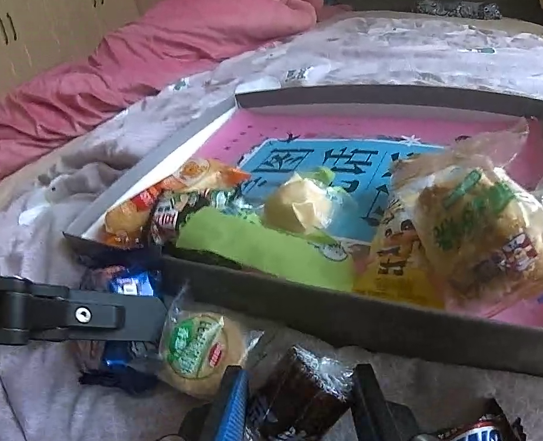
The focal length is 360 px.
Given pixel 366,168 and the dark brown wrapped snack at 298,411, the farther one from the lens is pixel 366,168.
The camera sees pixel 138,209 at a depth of 8.7 in.
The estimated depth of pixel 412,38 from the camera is 25.4 in.
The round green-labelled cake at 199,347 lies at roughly 5.1 in from the camera.
